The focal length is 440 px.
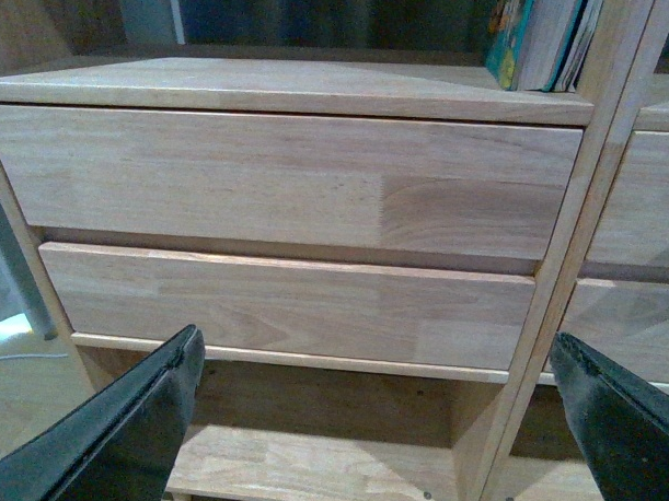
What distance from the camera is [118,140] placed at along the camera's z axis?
16.30 inches

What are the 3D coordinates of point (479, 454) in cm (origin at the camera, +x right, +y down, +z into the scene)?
(21.2, 29.9, 63.3)

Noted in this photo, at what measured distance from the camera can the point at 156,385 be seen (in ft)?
0.257

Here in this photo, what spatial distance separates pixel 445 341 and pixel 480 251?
126 millimetres

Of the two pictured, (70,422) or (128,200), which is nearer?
(70,422)

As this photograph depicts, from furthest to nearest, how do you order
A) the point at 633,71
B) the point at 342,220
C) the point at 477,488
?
the point at 477,488
the point at 342,220
the point at 633,71

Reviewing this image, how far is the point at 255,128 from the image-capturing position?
1.281ft

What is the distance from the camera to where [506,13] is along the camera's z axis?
433mm

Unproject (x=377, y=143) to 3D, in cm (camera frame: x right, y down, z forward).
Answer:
(3.7, -9.4, 38.4)

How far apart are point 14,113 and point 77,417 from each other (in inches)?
18.20

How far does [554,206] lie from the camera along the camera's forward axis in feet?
1.303

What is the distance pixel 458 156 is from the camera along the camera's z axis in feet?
1.254

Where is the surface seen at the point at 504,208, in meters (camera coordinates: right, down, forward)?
(0.157, -0.039, 0.404)

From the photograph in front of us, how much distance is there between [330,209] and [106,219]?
0.244 m

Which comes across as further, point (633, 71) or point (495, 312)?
point (495, 312)

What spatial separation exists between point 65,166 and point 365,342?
371mm

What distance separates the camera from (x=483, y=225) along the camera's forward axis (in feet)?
1.365

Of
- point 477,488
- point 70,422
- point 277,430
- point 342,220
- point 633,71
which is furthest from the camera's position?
point 277,430

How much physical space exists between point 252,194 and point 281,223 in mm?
41

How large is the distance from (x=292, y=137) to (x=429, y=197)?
13.7 centimetres

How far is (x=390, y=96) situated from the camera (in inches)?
14.46

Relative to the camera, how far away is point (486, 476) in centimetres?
63.6

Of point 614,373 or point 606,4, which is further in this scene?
point 606,4
